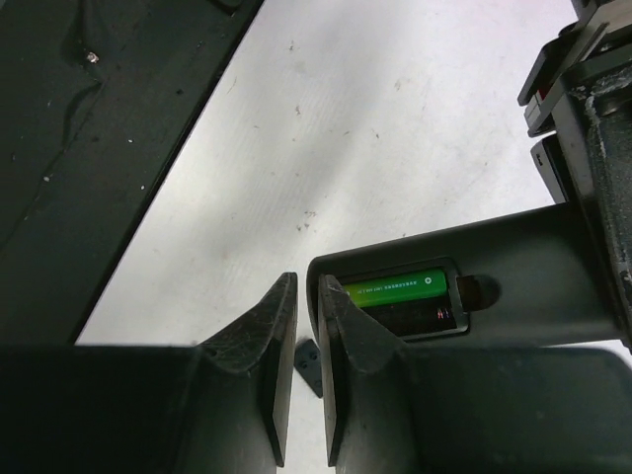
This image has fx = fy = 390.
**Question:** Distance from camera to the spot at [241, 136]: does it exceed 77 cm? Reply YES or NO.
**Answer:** NO

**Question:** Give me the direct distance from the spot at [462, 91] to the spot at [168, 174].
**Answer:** 29.7 cm

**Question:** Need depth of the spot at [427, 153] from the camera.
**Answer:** 38.2 cm

